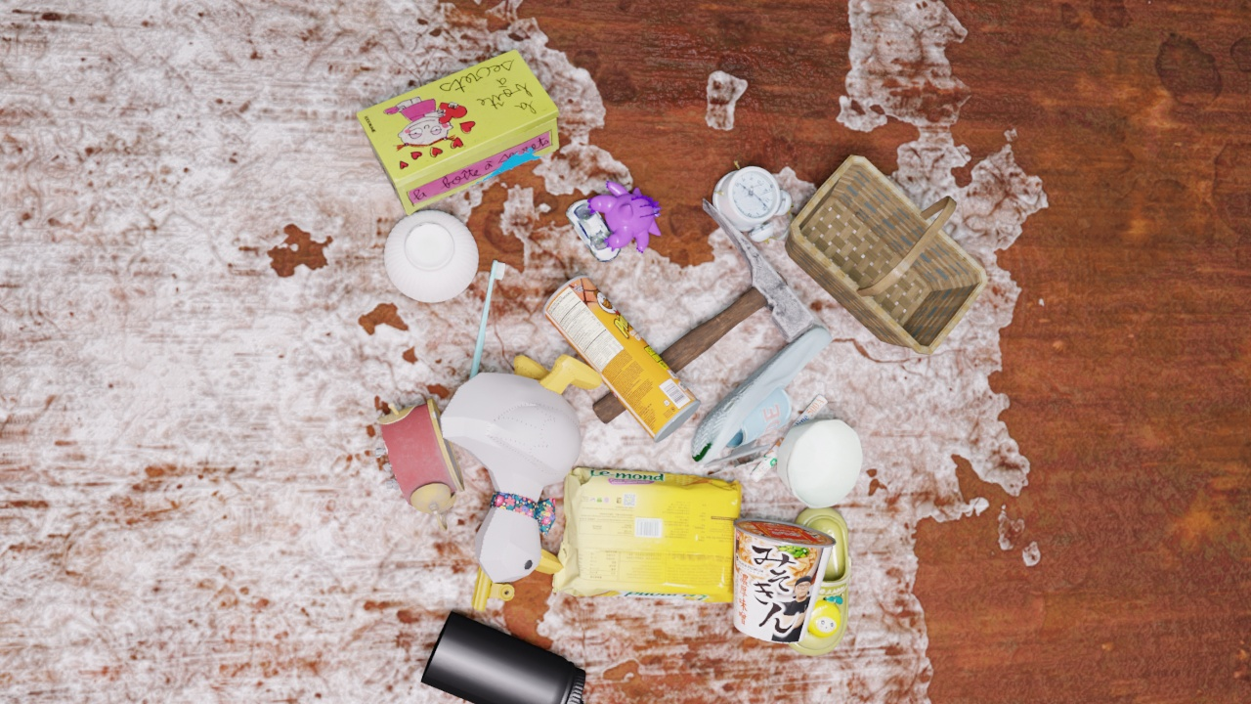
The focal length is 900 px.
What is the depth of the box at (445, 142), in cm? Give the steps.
Opposite edges: (380, 163), (547, 92)
True size parallel to the image plane ~ 22.5 cm
Size in pixels = sqrt((547 - 380)**2 + (163 - 92)**2) = 181 px
Depth = focal length * true size / size in pixels = 900 * 22.5 / 181 = 111.9 cm
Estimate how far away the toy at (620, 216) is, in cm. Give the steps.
Opposite edges: (590, 207), (660, 207)
True size parallel to the image plane ~ 9.0 cm
Size in pixels = 660 - 590 = 70 px
Depth = focal length * true size / size in pixels = 900 * 9.0 / 70 = 115.7 cm
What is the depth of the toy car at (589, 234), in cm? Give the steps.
Opposite edges: (576, 201), (610, 260)
True size parallel to the image plane ~ 8.9 cm
Size in pixels = sqrt((610 - 576)**2 + (260 - 201)**2) = 68 px
Depth = focal length * true size / size in pixels = 900 * 8.9 / 68 = 117.8 cm
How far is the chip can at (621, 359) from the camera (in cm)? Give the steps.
Opposite edges: (559, 287), (679, 426)
True size parallel to the image plane ~ 22.6 cm
Size in pixels = sqrt((679 - 559)**2 + (426 - 287)**2) = 184 px
Depth = focal length * true size / size in pixels = 900 * 22.6 / 184 = 110.5 cm
